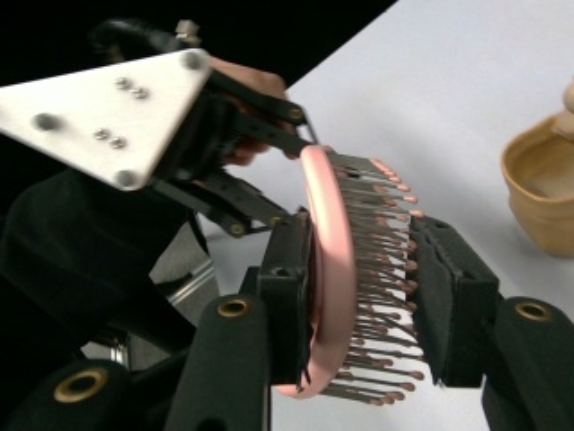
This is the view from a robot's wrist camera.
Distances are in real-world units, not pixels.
What is the distance between the spot at pixel (316, 193) and the spot at pixel (365, 275), measured point to point?
Answer: around 2.5 cm
In terms of distance from the camera, does the spot at pixel (298, 191) exceed the spot at pixel (126, 290)? Write 1 for yes and 0 for no.
Answer: 1
which is deeper the spot at pixel (18, 309) or the spot at pixel (316, 193)
Answer: the spot at pixel (18, 309)
Range to the spot at pixel (476, 166)?
Answer: around 33.5 cm
please estimate depth for the spot at pixel (131, 101)
Answer: around 15.9 cm
How far does the spot at pixel (365, 275) lie from the point of view of this shot?
Answer: around 9.7 cm
